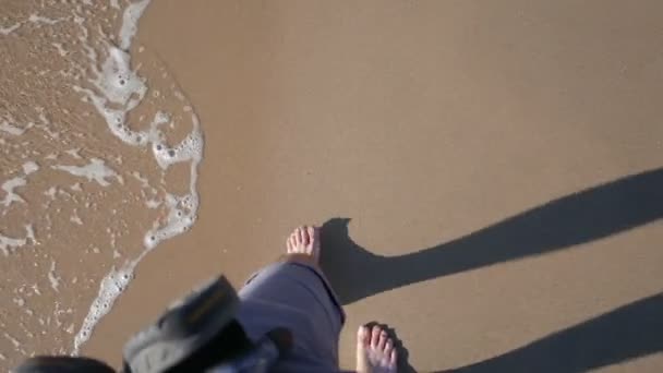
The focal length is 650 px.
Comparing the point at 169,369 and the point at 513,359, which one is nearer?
the point at 169,369

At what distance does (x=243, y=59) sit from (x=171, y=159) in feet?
1.13

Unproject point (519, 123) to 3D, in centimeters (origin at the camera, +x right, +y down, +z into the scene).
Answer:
(48, -16, 164)

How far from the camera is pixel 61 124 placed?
6.09 feet

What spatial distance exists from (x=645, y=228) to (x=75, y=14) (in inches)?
65.7

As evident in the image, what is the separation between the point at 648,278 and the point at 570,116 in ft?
1.42

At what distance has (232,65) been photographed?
5.90 feet

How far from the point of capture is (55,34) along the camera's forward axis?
191 centimetres

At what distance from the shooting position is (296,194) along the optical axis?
5.66ft

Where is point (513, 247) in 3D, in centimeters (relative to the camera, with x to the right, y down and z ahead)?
(45, 15, 160)

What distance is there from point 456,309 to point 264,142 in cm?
67

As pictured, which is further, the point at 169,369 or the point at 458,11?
the point at 458,11

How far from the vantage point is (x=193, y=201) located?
1.79m

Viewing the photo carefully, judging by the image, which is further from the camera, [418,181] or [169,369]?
[418,181]

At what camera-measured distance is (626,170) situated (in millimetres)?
1581

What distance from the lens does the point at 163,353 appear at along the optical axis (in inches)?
36.8

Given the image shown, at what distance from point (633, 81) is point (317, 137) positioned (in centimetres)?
81

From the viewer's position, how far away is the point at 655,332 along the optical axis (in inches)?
59.6

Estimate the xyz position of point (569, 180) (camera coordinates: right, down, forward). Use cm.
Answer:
(59, -1, 160)

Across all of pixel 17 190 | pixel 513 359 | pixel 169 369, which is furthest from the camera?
pixel 17 190

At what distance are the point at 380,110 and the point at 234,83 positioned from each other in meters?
0.41

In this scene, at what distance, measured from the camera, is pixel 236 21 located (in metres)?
1.81

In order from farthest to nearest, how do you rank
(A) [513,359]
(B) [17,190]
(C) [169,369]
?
(B) [17,190] → (A) [513,359] → (C) [169,369]
